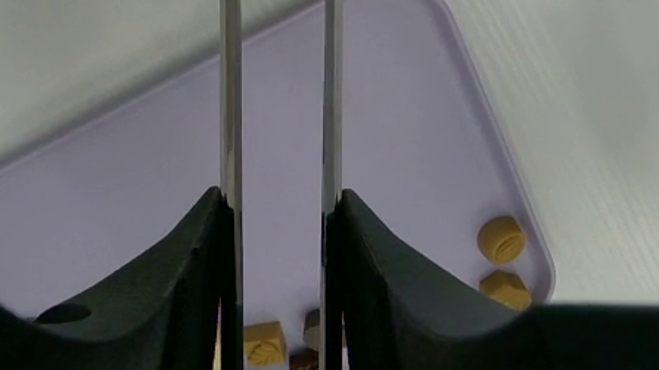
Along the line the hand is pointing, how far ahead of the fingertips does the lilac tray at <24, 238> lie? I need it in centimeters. Estimated 7.5 centimeters.
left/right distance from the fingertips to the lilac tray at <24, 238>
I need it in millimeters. Close to 142 millimeters to the left.
